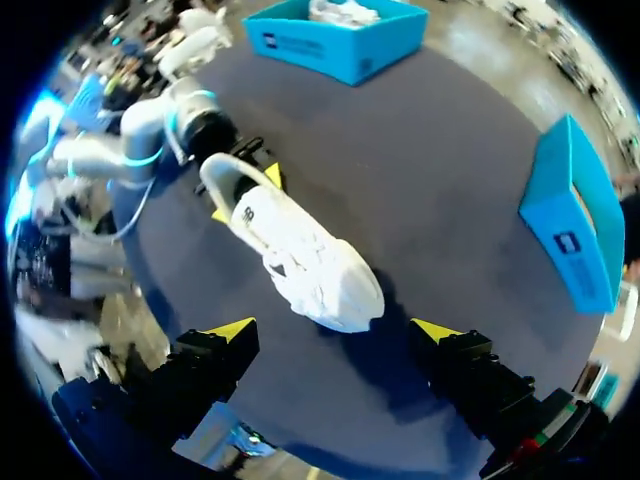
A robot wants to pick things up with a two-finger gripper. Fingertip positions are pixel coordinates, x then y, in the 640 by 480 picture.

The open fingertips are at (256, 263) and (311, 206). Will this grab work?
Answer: Yes

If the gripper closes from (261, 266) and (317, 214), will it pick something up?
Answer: Yes

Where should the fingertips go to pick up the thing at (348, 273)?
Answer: [[270, 280], [331, 228]]

